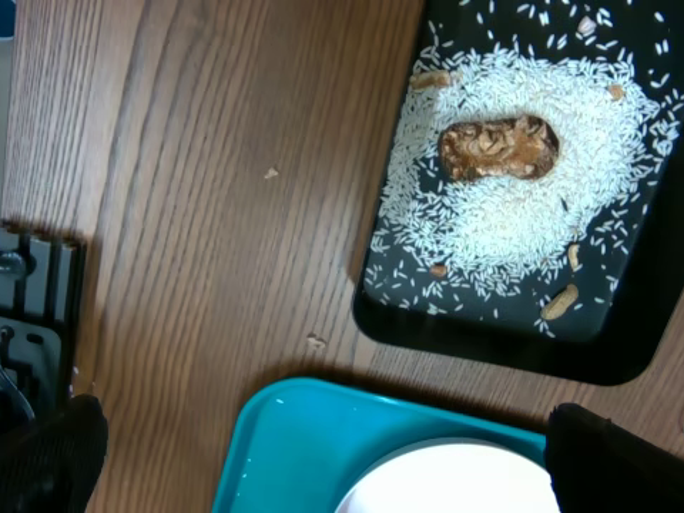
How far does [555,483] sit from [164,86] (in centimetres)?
28.0

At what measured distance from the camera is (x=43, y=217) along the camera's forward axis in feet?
0.971

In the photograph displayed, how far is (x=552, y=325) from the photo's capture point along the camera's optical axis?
1.044ft

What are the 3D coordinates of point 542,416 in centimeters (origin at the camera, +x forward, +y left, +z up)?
(34.0, -14.6, -11.7)

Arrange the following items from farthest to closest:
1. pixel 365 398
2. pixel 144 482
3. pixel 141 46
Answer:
pixel 144 482 > pixel 365 398 > pixel 141 46

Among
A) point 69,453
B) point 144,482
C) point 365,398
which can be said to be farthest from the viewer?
point 144,482

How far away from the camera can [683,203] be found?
283 millimetres

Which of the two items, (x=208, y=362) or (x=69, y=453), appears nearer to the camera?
(x=69, y=453)

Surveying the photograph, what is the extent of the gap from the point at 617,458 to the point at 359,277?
231 mm

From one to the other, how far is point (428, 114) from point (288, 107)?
0.277 ft

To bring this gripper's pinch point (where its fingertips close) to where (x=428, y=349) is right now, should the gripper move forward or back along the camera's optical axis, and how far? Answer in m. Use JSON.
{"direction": "forward", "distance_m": 0.194}

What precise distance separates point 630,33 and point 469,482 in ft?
1.031

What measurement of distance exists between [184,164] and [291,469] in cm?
23.4

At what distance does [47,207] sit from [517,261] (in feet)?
1.014

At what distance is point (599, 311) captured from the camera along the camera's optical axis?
31.6cm

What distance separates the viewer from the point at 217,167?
0.290 metres

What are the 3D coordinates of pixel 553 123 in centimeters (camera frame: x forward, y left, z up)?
(28.2, -12.7, 8.0)

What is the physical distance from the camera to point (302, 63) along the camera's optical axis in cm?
27.5

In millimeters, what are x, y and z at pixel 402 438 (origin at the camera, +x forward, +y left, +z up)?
(340, -44, -133)

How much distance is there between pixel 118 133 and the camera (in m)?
0.283

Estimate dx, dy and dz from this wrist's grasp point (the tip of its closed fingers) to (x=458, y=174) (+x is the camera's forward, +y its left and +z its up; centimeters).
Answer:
(17.8, -7.2, 8.2)

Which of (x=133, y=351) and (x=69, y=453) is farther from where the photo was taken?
(x=133, y=351)

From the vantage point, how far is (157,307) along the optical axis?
313 millimetres

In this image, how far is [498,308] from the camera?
31.4 centimetres

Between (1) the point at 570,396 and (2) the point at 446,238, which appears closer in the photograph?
(2) the point at 446,238

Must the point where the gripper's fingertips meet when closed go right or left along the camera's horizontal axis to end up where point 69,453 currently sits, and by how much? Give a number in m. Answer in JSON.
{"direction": "left", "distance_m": 0.045}

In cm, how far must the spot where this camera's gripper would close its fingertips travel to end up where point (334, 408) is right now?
24.9
